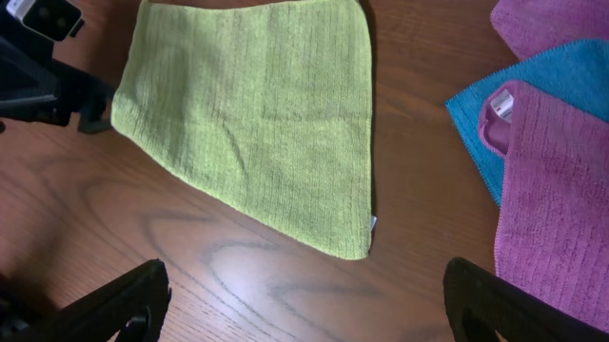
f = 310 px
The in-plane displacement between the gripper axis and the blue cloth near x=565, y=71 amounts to 23 cm right and 4 cm up.
